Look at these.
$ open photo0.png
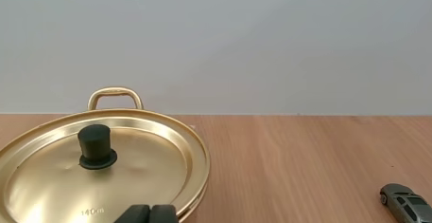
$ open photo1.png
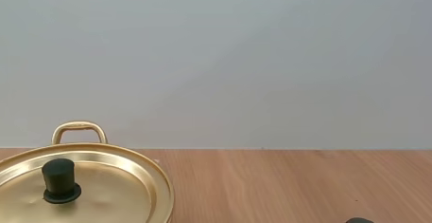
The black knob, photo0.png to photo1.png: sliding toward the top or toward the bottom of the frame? toward the bottom
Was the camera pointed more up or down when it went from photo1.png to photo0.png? down
